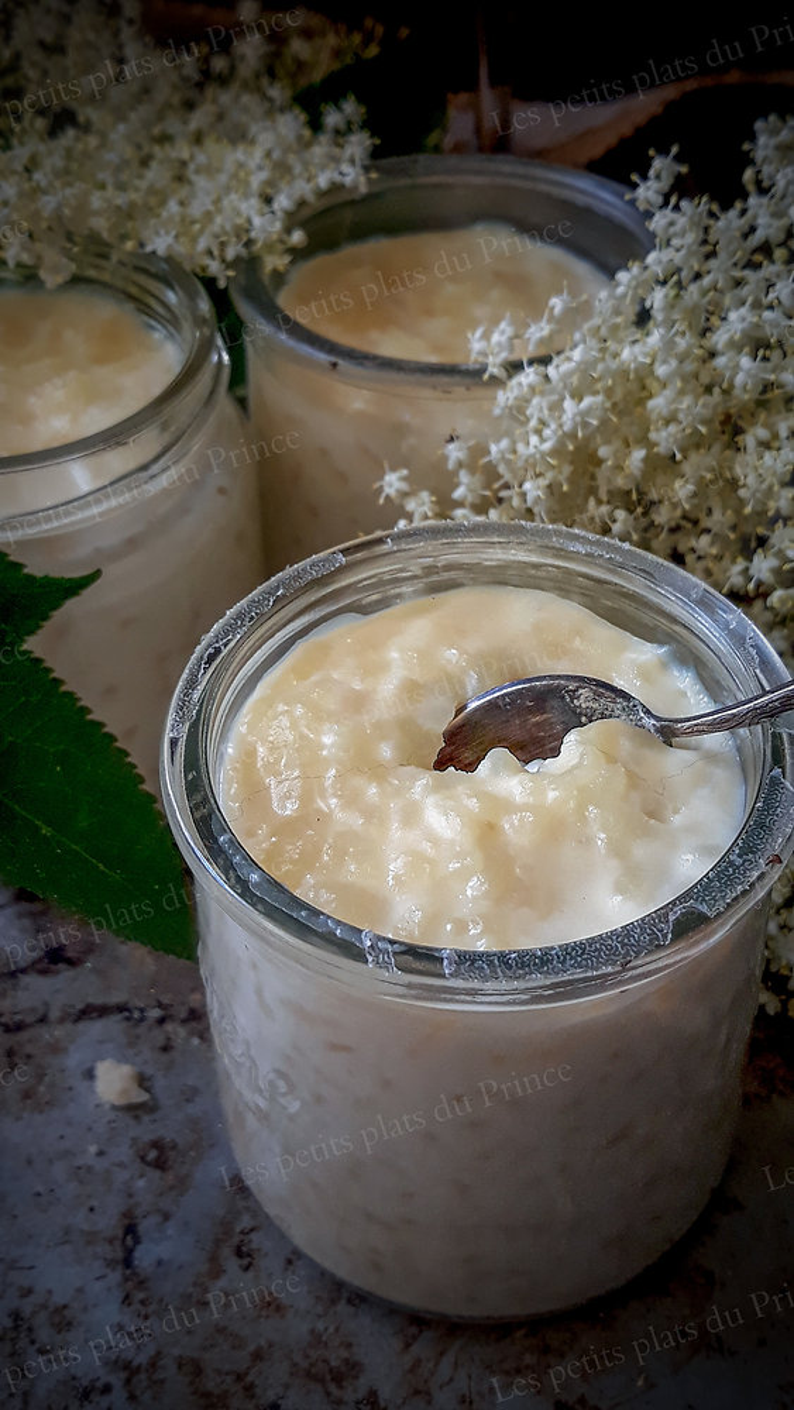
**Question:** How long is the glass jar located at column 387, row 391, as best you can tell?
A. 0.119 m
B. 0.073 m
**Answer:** B

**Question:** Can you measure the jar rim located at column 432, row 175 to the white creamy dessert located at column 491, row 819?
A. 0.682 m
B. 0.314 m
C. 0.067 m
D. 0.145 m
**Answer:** D

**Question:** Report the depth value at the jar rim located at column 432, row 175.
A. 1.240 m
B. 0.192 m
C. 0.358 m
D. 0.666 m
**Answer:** C

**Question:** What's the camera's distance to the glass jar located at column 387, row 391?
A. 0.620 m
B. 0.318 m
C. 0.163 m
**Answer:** B

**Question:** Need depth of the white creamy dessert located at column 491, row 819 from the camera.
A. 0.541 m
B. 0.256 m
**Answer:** B

